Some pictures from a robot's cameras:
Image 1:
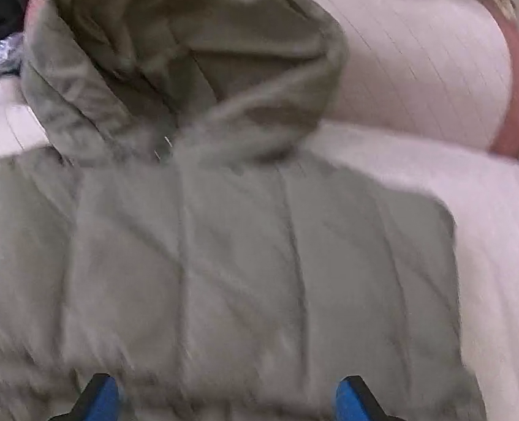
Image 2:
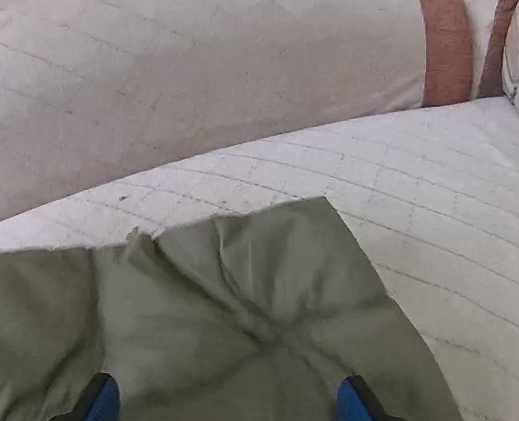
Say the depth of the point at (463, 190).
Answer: 278 mm.
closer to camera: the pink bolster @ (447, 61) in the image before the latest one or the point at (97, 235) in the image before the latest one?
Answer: The point at (97, 235) in the image before the latest one.
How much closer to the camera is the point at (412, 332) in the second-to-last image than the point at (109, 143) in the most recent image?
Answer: 97 mm.
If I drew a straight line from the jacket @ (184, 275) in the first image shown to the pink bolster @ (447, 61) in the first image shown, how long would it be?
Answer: 464 mm.
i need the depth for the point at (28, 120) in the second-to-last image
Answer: 412 mm.
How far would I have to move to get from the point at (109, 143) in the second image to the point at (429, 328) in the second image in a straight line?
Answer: 286 mm.
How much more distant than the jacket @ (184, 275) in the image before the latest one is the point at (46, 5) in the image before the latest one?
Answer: 39 mm.
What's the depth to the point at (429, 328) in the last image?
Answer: 195 mm.
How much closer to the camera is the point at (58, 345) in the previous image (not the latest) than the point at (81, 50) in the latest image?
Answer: 94 mm.
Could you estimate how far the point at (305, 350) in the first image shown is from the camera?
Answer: 198 mm.
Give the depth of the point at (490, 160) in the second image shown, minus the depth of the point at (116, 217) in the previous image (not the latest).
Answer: 80 mm.
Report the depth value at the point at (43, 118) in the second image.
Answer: 281 mm.
